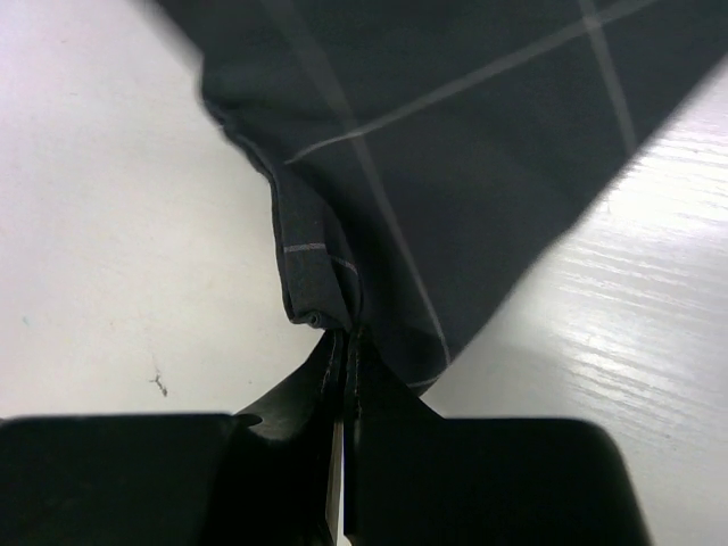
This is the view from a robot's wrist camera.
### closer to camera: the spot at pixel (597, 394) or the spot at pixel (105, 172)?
That's the spot at pixel (597, 394).

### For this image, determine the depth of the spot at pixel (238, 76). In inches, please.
7.8 inches.

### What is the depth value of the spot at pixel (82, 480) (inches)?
Depth: 1.2 inches.

